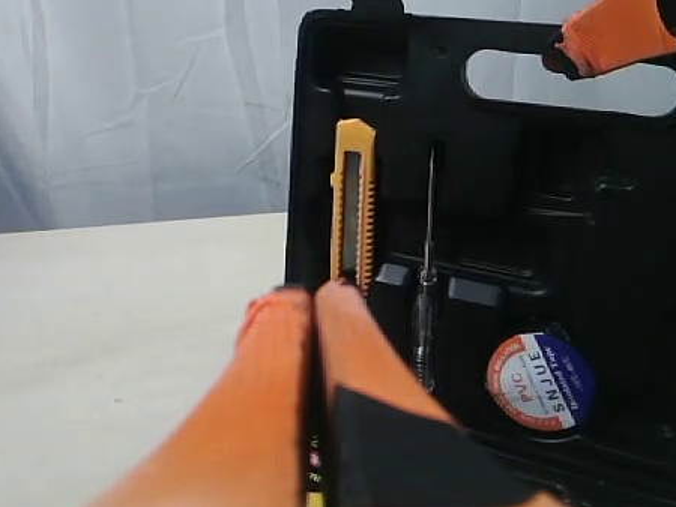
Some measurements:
Looking down the gripper's axis, the fingertips are behind the case near <595, 227> by 0.170 meters.
To reach the case near <595, 227>, the hand has to go right.
